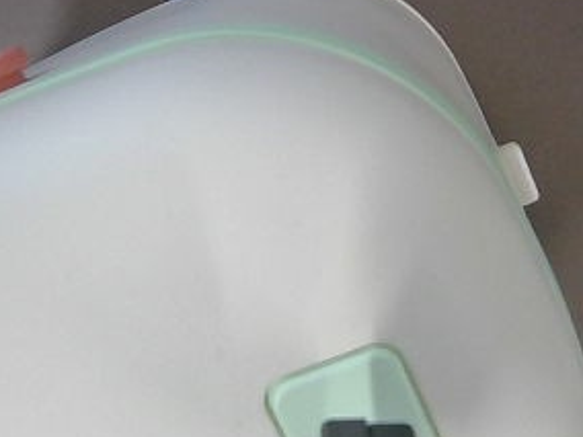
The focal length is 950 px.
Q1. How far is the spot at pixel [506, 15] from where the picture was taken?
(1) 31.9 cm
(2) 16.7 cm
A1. (1) 31.9 cm

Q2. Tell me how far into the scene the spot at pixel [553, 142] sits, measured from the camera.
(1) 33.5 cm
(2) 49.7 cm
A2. (1) 33.5 cm

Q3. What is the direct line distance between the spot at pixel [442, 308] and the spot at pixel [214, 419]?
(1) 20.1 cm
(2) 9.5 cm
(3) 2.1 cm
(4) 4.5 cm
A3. (4) 4.5 cm

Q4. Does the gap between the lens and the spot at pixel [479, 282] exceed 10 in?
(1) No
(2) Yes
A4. (1) No

